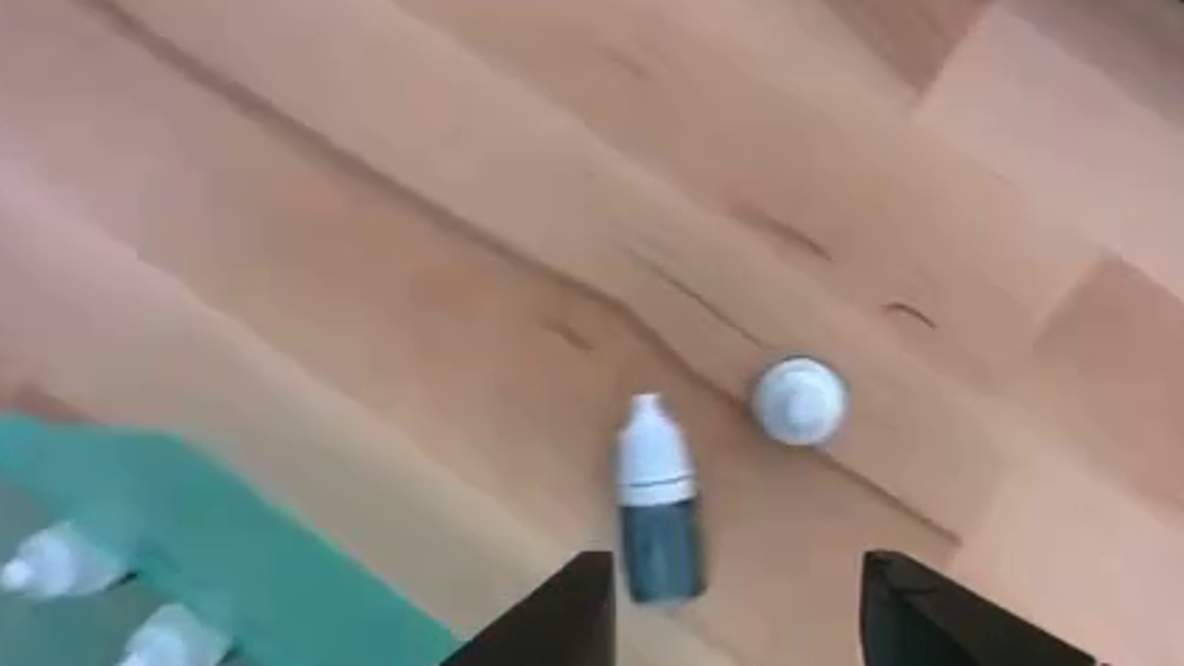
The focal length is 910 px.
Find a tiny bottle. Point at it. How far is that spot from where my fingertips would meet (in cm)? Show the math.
Where the fingertips would meet: pixel (757, 600), depth: about 10.9 cm
Tiny bottle: pixel (62, 566), depth: about 19.3 cm
Forward = object depth - fingertip depth = 19.3 - 10.9 = 8.4 cm
Right of the fingertips: about -14.0 cm
Down from the fingertips: about 0.8 cm
Distance = sqrt(forward^2 + right^2 + down^2) = sqrt(8.4^2 + (-14.0)^2 + 0.8^2) = 16.3 cm
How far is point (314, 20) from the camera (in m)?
0.218
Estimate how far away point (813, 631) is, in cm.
22.5
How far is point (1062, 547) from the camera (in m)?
0.217
